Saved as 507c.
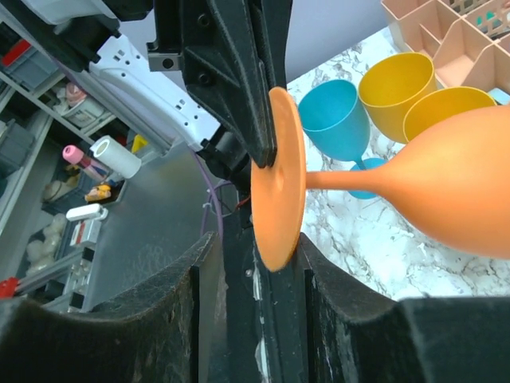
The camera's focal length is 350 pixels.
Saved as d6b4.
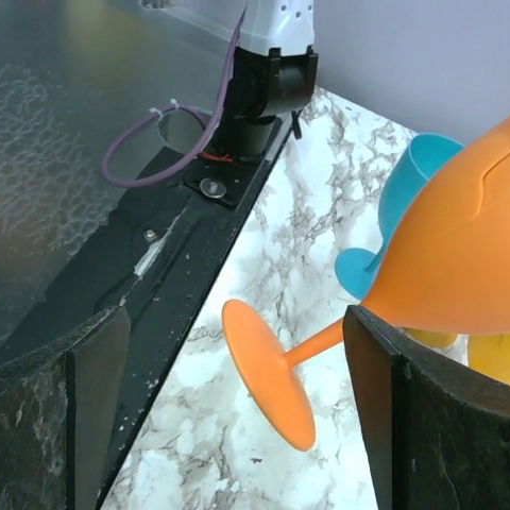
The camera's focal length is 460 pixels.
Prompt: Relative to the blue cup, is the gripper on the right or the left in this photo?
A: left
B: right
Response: A

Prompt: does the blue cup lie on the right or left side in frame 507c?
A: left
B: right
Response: B

